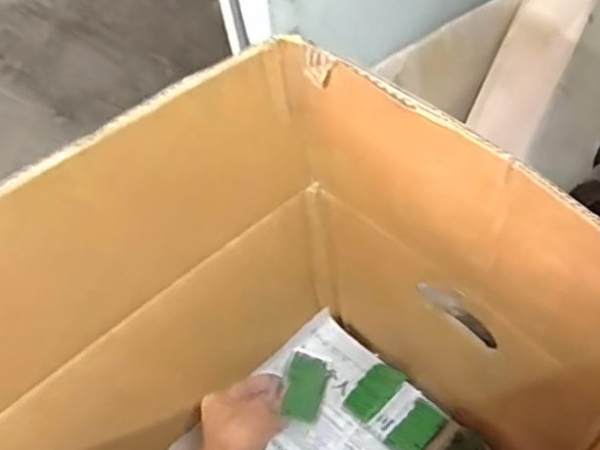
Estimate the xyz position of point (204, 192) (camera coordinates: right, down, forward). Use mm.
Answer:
(-64, -22, 487)

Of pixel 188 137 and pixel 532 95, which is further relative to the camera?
pixel 532 95

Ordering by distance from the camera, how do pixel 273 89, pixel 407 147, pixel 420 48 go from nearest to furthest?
1. pixel 407 147
2. pixel 273 89
3. pixel 420 48

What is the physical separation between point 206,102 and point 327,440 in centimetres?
39.1

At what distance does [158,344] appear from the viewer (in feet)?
1.819

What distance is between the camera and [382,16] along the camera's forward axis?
0.701m

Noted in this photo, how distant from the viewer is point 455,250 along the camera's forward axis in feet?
1.524

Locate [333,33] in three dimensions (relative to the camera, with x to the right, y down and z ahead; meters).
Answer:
(0.039, -0.192, 0.670)

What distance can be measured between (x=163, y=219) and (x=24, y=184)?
108mm

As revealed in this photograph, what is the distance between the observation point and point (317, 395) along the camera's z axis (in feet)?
2.178

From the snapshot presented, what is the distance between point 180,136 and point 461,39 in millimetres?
509

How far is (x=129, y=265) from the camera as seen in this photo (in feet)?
1.568

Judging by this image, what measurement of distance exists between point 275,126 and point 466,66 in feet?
1.454

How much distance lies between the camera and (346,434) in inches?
26.04

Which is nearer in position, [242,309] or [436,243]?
[436,243]

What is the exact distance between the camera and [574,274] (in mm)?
372

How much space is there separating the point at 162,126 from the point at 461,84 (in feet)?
1.726

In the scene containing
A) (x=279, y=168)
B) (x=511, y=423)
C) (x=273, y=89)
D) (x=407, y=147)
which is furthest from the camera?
(x=511, y=423)

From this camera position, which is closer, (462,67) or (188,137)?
(188,137)

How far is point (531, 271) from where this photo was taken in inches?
16.13

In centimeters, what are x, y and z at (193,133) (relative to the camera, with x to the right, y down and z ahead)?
(-6.3, -5.7, 43.7)

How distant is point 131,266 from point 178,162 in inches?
3.44

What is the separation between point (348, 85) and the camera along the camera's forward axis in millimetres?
419
